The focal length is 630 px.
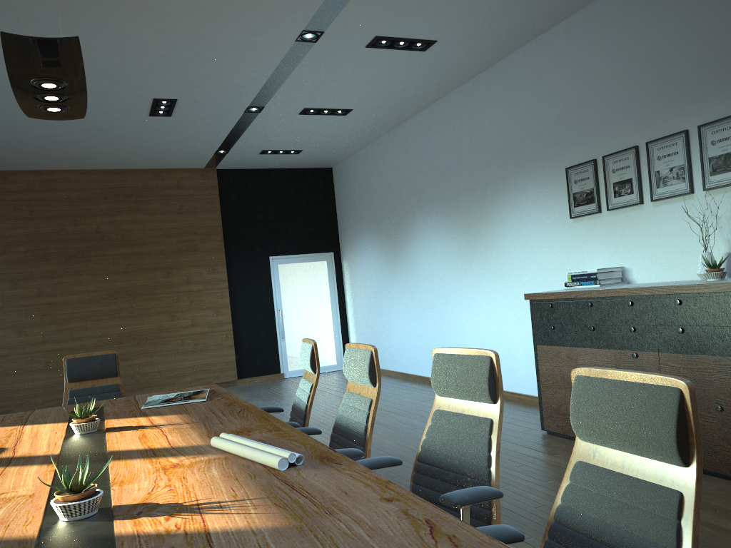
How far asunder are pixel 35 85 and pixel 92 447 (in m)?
1.75

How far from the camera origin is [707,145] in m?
4.62

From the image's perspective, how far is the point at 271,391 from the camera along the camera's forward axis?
31.9 feet

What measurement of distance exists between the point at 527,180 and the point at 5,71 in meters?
5.11

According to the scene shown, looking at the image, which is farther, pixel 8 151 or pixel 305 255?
pixel 305 255

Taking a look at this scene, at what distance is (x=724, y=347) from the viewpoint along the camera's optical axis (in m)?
3.86

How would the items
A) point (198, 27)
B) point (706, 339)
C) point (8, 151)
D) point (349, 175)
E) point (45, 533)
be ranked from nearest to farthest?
1. point (45, 533)
2. point (706, 339)
3. point (198, 27)
4. point (8, 151)
5. point (349, 175)

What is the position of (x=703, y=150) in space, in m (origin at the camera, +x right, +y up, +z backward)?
(2.49, 1.12, -4.65)

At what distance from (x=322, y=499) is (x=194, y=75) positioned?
5.56 m

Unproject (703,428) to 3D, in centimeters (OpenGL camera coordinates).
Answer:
(217, -80, -405)

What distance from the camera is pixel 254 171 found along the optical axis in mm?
11036

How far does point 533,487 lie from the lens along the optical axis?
163 inches

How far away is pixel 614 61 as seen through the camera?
5.36 meters

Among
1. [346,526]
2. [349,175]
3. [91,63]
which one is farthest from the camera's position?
[349,175]

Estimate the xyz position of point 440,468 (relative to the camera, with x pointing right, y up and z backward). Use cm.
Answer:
(30, -66, -254)

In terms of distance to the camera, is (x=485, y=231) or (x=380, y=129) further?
(x=380, y=129)

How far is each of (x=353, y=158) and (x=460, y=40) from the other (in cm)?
470

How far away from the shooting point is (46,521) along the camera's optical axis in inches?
74.4

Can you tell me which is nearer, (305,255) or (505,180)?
(505,180)

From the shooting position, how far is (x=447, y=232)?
26.6 feet

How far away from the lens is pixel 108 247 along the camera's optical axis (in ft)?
32.8

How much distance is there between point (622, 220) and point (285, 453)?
426cm

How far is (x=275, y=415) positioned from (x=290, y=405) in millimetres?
618
